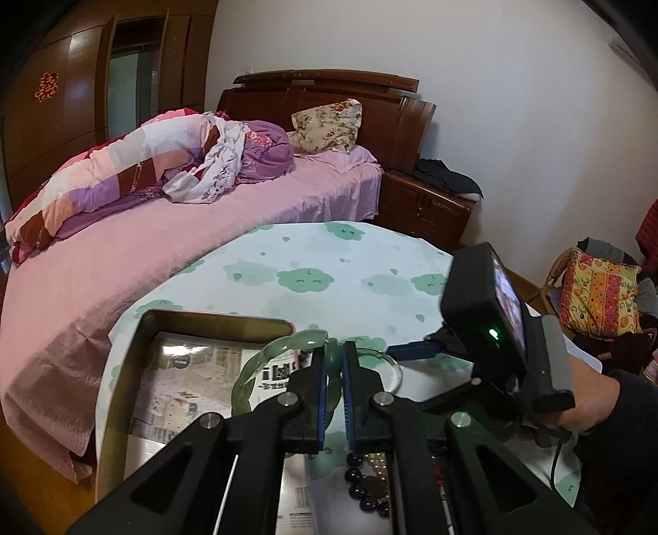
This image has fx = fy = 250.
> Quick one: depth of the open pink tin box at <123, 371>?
About 13.9 centimetres from the camera.
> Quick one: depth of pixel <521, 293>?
About 138.2 centimetres from the camera.
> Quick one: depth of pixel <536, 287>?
About 132.0 centimetres from the camera.
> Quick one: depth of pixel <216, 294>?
About 27.5 centimetres from the camera.
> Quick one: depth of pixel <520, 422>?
About 10.0 centimetres from the camera.
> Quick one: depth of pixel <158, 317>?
About 19.4 centimetres from the camera.
